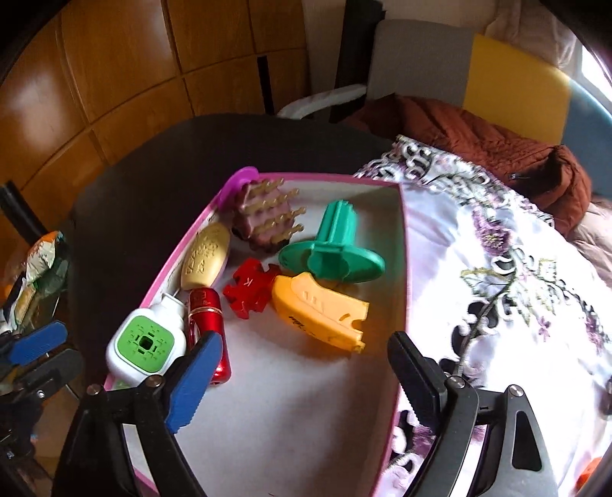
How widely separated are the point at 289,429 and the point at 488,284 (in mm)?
207

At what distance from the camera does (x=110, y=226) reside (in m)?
0.291

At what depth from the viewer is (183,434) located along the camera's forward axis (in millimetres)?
118

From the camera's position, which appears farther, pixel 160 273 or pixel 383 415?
pixel 160 273

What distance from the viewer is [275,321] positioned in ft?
0.549

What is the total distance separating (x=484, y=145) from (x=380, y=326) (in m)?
0.587

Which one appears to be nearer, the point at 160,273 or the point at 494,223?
the point at 160,273

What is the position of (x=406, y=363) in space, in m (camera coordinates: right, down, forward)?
(0.043, 0.040, 0.087)

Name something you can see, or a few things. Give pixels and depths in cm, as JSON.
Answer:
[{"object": "orange block", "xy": [321, 312], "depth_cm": 14.2}, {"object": "cream oval case", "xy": [206, 262], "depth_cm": 17.7}, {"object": "flowered cloth", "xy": [497, 267], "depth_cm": 17.9}]

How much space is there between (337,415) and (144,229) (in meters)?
0.311

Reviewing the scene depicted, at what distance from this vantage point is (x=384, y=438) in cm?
9.2

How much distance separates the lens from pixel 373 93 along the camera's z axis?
2.261 feet

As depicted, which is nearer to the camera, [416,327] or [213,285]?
[416,327]

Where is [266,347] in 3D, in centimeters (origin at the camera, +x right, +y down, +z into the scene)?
(-2.6, 5.6, 15.6)

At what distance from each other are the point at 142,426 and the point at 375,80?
1.021 metres

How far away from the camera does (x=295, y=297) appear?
0.148 metres

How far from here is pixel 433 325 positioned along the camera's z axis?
0.157 m

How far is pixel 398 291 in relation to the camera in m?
0.153
